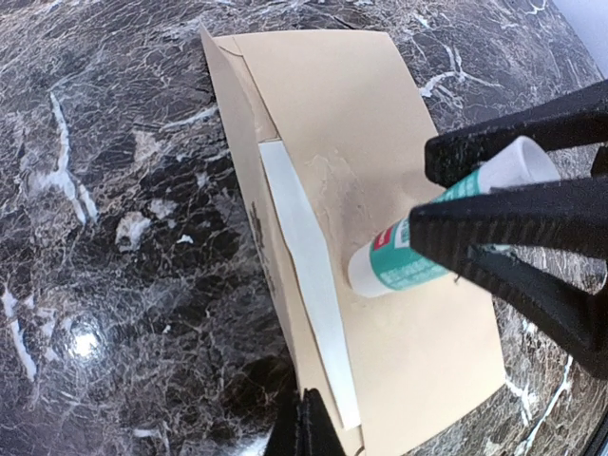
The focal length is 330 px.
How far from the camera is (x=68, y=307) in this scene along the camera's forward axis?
0.105 meters

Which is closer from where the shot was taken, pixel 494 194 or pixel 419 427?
pixel 494 194

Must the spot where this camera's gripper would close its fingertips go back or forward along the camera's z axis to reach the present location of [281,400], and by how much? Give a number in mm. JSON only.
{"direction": "forward", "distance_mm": 27}

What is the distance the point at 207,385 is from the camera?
4.47 inches

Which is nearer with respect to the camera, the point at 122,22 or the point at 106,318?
the point at 106,318

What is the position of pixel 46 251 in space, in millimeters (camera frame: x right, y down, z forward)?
(-102, 9, 106)

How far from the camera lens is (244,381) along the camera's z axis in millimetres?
117

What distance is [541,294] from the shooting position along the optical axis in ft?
0.222

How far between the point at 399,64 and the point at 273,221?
0.123m

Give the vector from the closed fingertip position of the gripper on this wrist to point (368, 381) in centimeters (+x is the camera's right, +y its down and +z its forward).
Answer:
(2.8, 1.1, 3.5)

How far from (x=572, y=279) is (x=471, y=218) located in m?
0.210

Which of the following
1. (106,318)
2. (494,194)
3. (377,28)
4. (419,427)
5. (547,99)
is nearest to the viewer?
(494,194)

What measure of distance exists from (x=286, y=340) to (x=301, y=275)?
0.027 metres

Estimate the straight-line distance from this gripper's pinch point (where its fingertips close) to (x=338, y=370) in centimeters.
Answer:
3.6

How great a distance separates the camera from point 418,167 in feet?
0.500

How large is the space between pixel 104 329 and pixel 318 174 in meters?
0.109

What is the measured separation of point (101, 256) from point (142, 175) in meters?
0.037

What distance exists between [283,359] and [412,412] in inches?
2.74

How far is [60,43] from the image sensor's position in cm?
12.1

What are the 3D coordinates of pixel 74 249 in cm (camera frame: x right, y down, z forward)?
(-8.8, 0.8, 11.0)

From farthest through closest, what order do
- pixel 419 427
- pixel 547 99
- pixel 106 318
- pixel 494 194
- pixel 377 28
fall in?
pixel 547 99
pixel 377 28
pixel 419 427
pixel 106 318
pixel 494 194

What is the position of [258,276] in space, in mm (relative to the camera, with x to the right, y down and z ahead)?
(-14, 19, 127)

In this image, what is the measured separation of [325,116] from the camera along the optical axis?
14.5cm

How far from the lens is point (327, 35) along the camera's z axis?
0.158m

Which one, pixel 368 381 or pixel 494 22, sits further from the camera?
pixel 494 22

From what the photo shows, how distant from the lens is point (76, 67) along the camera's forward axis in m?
0.122

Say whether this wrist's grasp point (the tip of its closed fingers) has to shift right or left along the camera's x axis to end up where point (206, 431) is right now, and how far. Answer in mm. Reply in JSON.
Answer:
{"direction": "left", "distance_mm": 38}
